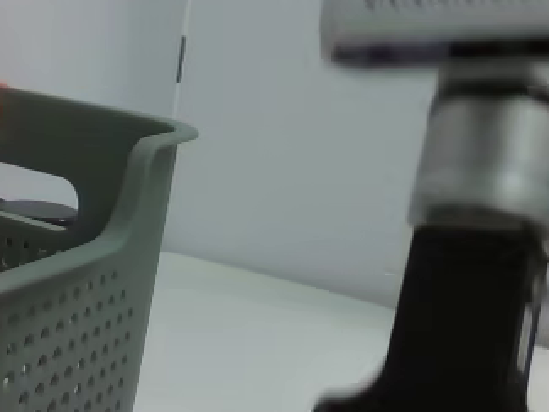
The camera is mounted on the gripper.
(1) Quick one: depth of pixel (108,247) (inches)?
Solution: It's about 15 in away.
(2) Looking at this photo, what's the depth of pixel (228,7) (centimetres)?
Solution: I'd estimate 95 cm.
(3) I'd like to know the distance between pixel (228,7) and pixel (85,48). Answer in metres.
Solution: My estimate is 0.19 m.
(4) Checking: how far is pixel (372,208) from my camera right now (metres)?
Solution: That's 0.94 m.
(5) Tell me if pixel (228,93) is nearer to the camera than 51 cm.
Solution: Nope
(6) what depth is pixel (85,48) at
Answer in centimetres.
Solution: Roughly 82 cm from the viewpoint.
